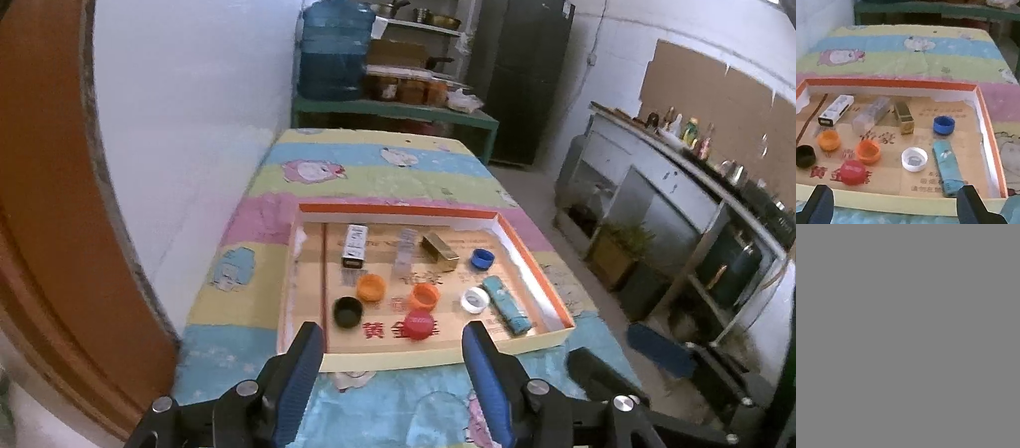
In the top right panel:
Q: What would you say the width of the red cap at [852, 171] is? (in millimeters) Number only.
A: 32
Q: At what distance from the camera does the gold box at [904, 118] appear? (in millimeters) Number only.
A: 348
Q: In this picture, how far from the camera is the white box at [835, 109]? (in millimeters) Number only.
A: 377
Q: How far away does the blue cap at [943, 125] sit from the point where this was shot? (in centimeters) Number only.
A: 36
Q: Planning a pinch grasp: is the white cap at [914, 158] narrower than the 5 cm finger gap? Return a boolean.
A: true
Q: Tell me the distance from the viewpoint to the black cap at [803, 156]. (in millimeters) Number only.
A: 312
